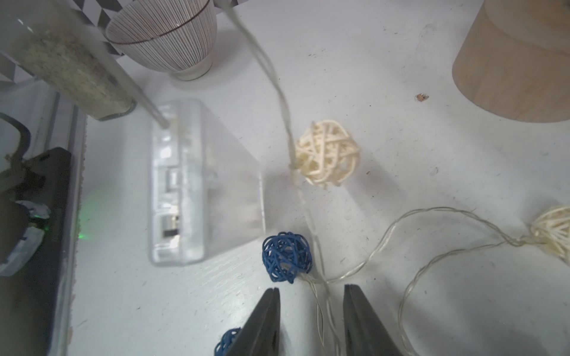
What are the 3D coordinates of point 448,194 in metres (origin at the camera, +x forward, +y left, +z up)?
(0.152, -0.122, -0.010)

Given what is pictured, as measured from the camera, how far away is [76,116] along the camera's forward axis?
252 mm

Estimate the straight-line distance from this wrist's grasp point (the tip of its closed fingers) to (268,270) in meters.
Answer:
0.043

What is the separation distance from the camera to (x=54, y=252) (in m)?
0.164

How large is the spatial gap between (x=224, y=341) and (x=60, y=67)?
270 millimetres

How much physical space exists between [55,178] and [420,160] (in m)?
0.343

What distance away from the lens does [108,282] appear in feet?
0.510

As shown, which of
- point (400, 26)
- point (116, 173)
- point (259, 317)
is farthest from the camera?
point (400, 26)

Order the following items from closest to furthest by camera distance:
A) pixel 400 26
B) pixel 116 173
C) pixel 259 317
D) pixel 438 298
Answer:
pixel 259 317
pixel 438 298
pixel 116 173
pixel 400 26

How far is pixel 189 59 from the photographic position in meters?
0.218

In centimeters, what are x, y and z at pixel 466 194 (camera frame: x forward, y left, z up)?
(15.1, -13.6, -1.0)

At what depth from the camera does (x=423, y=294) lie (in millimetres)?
125

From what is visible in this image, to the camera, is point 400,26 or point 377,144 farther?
point 400,26

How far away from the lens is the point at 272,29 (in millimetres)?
299

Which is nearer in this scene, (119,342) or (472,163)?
(119,342)

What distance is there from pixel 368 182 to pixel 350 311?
0.379 ft

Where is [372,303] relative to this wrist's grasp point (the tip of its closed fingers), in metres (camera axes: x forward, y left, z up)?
(0.031, -0.053, -0.022)

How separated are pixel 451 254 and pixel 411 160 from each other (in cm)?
7.2

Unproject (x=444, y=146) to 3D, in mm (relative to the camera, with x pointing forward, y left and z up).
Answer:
(172, -135, 28)

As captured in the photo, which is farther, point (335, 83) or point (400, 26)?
point (400, 26)

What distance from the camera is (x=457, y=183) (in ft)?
0.509

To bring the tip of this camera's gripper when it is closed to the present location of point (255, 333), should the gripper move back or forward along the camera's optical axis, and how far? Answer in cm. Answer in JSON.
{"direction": "back", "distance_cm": 3.2}

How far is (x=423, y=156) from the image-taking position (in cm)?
17.0

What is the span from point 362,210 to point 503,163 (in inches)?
4.65

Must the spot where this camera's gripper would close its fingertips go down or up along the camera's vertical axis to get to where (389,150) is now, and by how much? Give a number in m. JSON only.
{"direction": "up", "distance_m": 0.076}

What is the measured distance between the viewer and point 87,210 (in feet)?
0.620

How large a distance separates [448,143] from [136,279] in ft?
0.906
